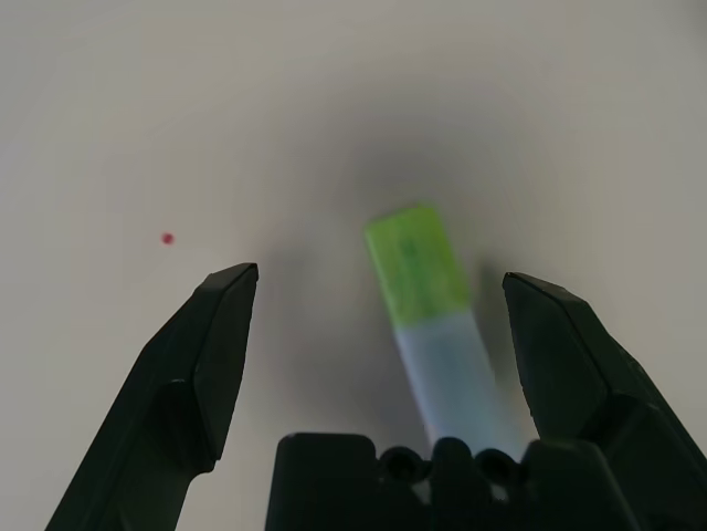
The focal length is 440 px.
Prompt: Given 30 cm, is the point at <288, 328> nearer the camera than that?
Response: yes

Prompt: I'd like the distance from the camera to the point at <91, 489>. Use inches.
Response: 2.4 in

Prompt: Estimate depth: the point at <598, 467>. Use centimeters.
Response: 6.1 cm

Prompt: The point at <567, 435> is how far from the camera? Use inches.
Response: 3.4 in

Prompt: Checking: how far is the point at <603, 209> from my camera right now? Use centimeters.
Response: 13.4 cm

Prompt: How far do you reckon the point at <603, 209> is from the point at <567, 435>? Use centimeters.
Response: 7.9 cm

